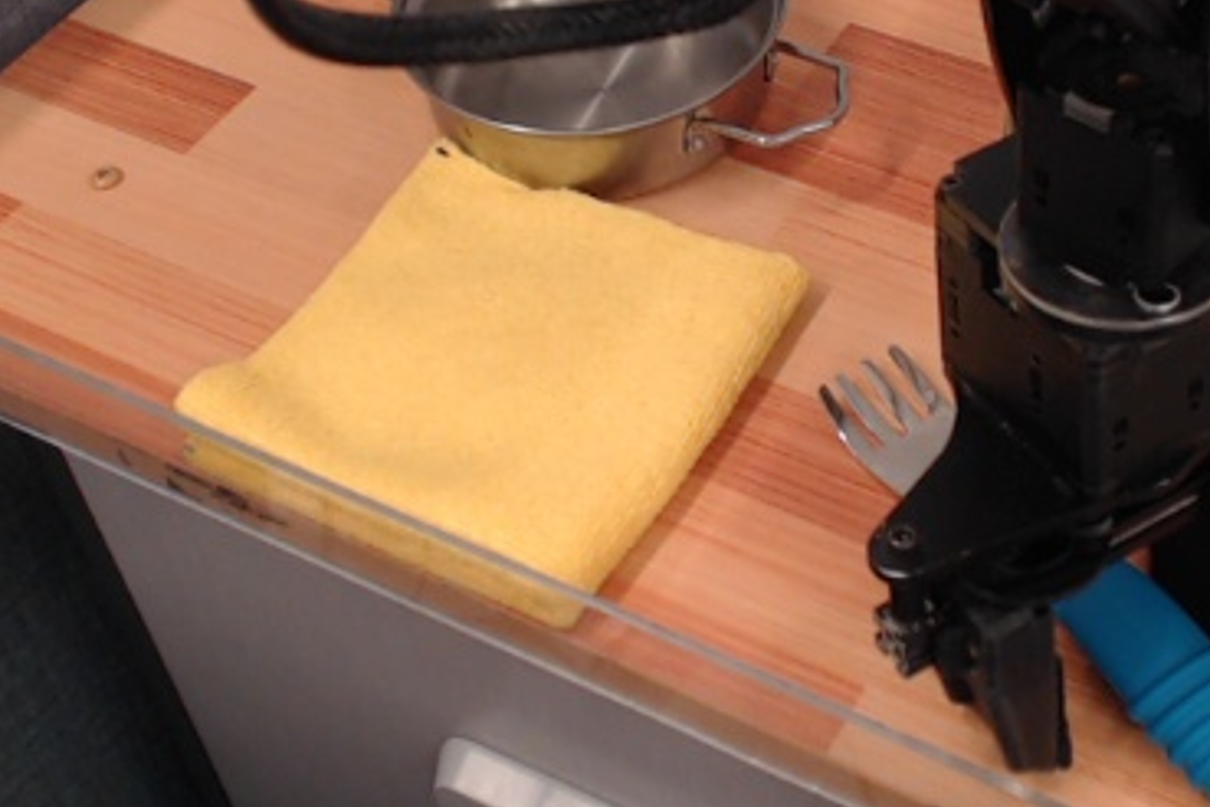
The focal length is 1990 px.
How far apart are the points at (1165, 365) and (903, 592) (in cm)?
5.9
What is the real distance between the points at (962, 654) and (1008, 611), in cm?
1.7
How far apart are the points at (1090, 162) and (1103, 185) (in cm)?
0.4
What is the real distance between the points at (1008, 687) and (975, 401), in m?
0.051
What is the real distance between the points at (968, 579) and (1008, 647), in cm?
1.4
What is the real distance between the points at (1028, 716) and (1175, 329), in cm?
9.0
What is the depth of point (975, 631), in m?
0.346
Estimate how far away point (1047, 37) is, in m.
0.320
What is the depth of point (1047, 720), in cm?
36.8
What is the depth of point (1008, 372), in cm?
34.9
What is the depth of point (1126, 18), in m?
0.272
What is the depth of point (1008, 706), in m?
0.357
